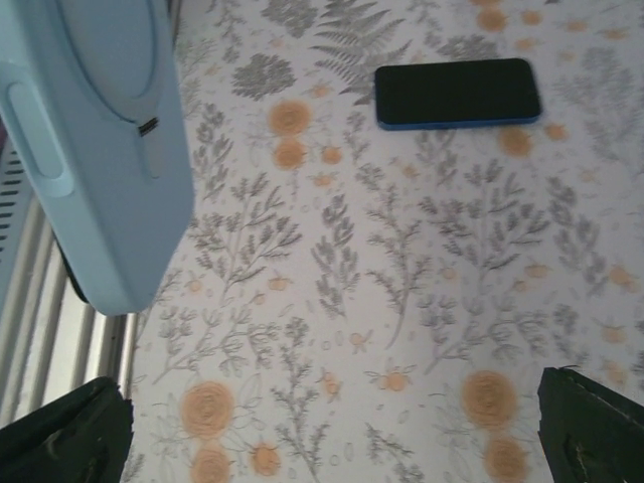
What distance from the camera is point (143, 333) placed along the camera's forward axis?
1.118ft

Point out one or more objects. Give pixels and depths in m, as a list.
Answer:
- case (90, 131): 0.095 m

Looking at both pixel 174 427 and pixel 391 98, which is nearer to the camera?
pixel 174 427

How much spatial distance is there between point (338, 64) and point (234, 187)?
0.163 metres

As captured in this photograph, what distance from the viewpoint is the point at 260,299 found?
0.344 metres

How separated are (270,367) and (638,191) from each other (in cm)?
33.3

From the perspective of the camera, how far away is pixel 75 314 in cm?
34.7

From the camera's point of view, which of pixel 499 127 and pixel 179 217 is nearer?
pixel 179 217

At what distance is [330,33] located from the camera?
1.452 feet

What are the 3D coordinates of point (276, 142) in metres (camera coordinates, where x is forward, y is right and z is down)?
(0.398, -0.042, -0.091)

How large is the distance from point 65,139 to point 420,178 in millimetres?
317

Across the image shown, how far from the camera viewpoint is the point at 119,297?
10.8 cm

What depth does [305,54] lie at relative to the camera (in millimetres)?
434

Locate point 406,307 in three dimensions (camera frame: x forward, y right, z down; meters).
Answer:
(0.332, 0.065, 0.051)

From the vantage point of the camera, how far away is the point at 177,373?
0.327 meters

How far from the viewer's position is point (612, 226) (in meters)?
0.344

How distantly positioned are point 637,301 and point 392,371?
0.633 ft

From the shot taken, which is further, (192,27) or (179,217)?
(192,27)
